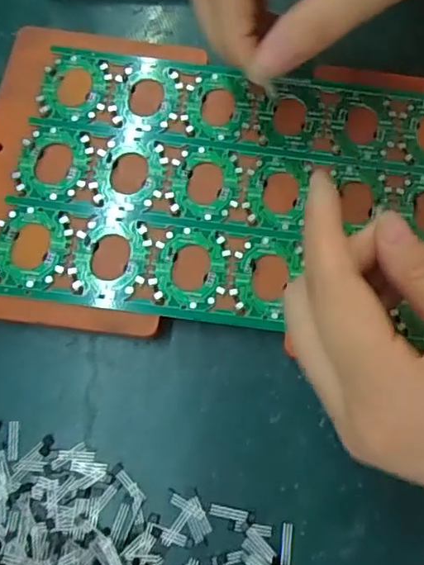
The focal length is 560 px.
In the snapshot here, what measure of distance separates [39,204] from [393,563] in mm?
207

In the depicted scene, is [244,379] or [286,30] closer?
[286,30]

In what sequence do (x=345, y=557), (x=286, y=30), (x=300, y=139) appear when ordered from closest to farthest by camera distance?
(x=286, y=30)
(x=345, y=557)
(x=300, y=139)

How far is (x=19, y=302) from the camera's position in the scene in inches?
9.66

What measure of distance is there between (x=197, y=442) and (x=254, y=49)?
160 mm

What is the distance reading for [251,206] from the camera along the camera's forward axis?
24.8cm

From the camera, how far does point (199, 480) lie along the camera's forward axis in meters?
0.241

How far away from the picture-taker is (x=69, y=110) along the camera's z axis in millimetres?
261

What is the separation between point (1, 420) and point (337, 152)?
18.5cm

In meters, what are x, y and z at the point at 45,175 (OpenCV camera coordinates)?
(-0.074, -0.048, 0.256)

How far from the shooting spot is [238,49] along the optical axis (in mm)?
201

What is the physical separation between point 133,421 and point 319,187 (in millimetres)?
131

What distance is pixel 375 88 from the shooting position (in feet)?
0.837

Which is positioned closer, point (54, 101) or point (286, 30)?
point (286, 30)

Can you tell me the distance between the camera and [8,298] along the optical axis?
246 millimetres

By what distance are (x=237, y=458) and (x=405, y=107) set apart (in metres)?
0.175

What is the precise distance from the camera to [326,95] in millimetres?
257

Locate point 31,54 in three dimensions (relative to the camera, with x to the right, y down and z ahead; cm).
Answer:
(-8.7, -11.1, 27.0)

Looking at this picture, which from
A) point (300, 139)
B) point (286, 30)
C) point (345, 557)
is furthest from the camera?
point (300, 139)

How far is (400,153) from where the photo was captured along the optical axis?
0.249m

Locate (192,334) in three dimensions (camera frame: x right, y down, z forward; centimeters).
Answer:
(-0.8, 2.2, 25.5)

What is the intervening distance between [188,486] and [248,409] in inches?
1.48

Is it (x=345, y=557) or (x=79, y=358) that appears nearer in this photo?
(x=345, y=557)
